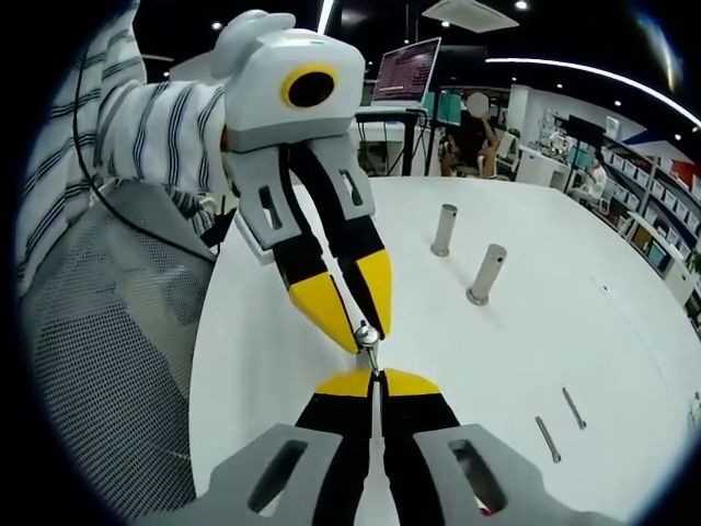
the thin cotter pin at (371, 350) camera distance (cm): 12
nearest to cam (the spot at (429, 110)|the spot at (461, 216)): spot at (461, 216)
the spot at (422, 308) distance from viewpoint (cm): 22
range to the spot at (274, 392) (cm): 15
